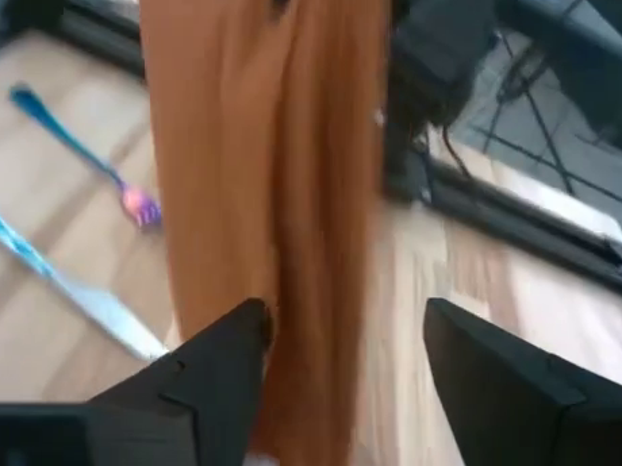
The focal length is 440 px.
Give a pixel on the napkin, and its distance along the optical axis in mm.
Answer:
(275,196), 110 mm

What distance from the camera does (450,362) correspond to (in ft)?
0.296

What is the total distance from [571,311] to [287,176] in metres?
0.468

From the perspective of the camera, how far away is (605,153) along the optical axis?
139.04 inches

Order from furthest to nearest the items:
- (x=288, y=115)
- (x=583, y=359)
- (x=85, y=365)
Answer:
1. (x=583, y=359)
2. (x=85, y=365)
3. (x=288, y=115)

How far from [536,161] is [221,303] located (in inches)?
126.07

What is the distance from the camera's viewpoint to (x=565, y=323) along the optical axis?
17.71 inches

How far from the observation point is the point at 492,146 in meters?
2.808

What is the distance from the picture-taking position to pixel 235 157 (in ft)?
0.372

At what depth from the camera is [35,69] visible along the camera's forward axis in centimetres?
37.8

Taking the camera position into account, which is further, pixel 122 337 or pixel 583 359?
pixel 583 359

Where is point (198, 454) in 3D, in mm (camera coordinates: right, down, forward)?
(-16, 31, 59)

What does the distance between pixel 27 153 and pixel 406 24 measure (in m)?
0.314

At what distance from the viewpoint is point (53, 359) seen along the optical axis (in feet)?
0.780

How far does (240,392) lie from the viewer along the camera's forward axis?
8.0cm

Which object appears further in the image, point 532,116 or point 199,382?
point 532,116

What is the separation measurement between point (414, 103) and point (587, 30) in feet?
2.177

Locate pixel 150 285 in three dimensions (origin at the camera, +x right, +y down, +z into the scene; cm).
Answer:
(-10.7, 3.5, 29.1)
